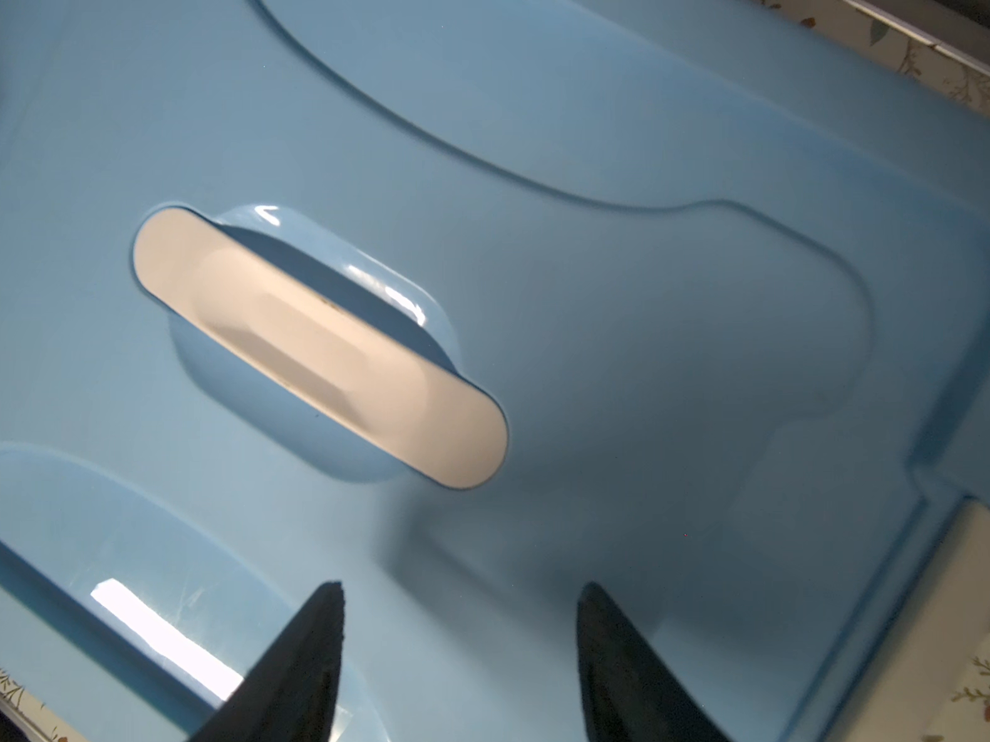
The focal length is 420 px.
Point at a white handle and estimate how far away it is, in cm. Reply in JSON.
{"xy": [350, 371], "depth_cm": 10.9}
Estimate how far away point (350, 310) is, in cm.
10.9
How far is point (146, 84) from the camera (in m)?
0.117
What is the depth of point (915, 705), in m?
0.094
